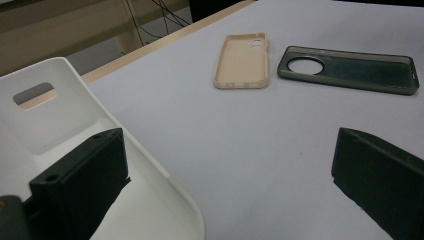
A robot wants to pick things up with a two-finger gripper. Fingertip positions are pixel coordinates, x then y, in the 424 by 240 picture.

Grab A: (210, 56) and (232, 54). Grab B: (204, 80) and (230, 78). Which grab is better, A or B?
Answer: A

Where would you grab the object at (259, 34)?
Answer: [[212, 60], [227, 59]]

